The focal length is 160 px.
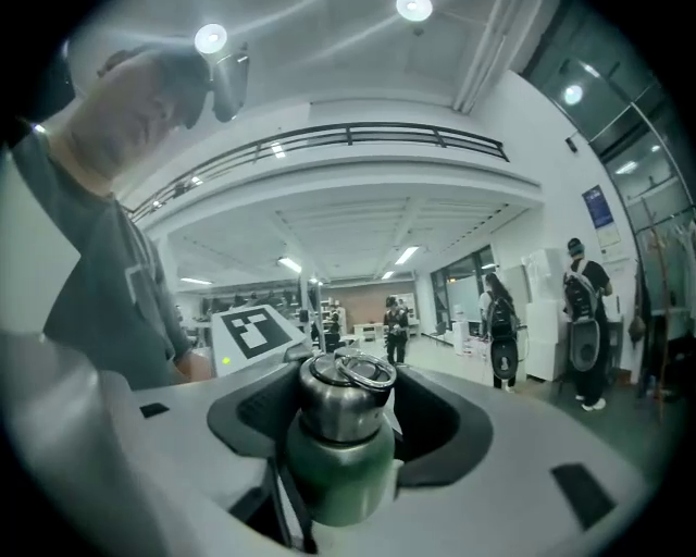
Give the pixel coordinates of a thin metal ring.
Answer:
(364, 370)

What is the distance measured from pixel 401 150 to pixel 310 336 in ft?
6.724

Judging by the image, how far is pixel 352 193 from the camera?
1572 millimetres

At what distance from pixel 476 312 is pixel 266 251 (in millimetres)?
5357

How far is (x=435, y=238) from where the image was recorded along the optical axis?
3.571 metres

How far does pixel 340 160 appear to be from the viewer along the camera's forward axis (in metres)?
1.412

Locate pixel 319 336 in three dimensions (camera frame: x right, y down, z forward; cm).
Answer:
(-35.4, 64.2, 197.8)

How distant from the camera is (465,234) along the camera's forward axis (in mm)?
3295

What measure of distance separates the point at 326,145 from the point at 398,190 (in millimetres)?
1220

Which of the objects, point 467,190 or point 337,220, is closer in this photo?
point 467,190

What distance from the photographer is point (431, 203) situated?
2.205 metres

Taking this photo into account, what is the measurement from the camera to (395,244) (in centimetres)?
326.4

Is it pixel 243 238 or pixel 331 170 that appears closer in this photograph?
pixel 331 170

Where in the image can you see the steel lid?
[339, 397]

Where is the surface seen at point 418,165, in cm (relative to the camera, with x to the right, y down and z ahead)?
(74.3, -125.9, 143.5)

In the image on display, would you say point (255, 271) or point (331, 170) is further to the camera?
point (255, 271)

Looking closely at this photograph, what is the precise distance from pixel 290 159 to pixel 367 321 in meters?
5.092

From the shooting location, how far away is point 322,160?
1.392m

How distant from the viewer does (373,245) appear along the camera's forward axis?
3.774 meters
